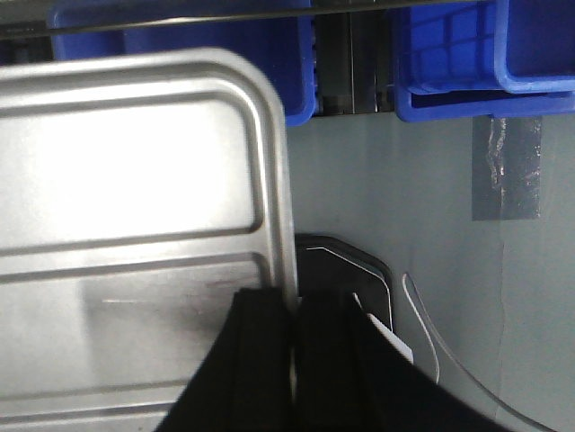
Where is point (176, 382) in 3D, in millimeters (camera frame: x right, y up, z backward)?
(-32, -53, -130)

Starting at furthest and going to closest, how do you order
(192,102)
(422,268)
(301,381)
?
(422,268) > (192,102) > (301,381)

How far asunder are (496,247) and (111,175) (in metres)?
0.945

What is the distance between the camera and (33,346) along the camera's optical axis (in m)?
0.128

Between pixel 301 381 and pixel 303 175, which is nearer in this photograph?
pixel 301 381

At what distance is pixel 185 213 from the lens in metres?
0.119

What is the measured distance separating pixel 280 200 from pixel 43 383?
8.8cm

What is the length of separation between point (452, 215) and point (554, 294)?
0.953 feet

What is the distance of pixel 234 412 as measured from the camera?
2.98 inches

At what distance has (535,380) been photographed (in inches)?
41.89

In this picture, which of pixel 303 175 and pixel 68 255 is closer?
pixel 68 255

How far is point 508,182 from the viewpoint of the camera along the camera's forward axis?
1.032 m

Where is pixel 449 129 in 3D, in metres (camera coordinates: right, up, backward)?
(0.416, 0.181, -1.128)

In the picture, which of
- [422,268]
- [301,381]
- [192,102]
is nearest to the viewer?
[301,381]

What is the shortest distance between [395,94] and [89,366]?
2.234 feet

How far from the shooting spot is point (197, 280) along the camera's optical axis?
0.123 meters

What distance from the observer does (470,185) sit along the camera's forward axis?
1.063 metres

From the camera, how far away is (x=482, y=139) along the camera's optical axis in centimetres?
113.4

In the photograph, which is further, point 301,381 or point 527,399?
point 527,399

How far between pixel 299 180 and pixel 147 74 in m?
1.042

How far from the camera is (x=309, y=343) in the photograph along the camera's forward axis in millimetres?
96

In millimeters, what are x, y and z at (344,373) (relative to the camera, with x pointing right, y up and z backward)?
(12, -34, -87)

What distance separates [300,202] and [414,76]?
1.830ft
